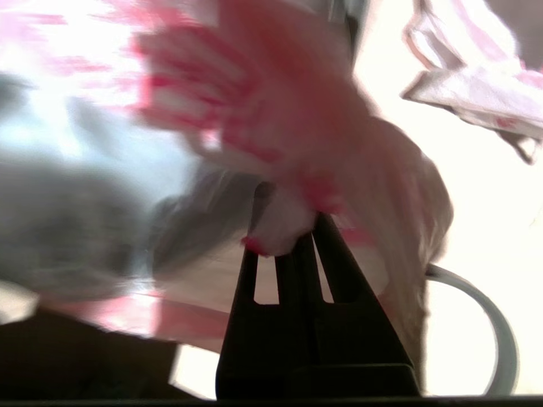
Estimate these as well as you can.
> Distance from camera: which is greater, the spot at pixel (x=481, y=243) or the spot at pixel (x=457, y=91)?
the spot at pixel (x=481, y=243)
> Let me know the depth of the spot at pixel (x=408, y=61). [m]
0.382 m
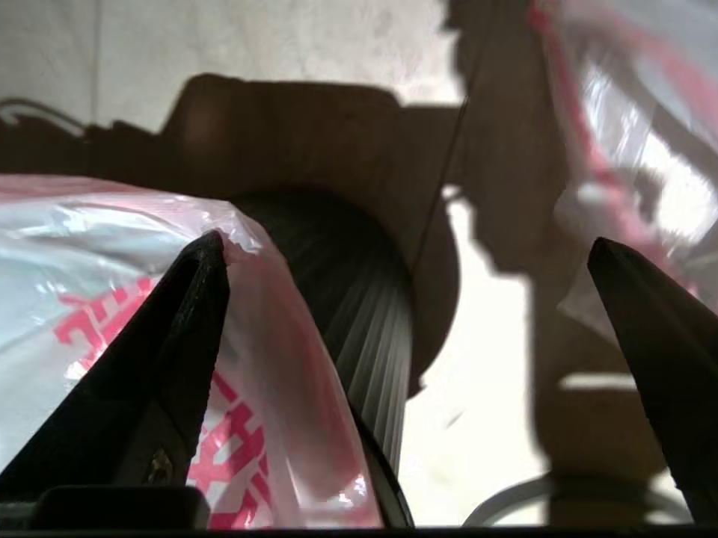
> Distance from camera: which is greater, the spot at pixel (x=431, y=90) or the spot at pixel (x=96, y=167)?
the spot at pixel (x=96, y=167)
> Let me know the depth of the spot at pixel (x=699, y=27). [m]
0.197 m
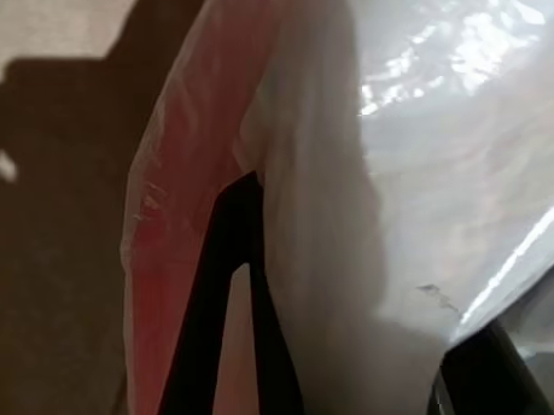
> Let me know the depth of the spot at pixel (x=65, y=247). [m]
0.351 m
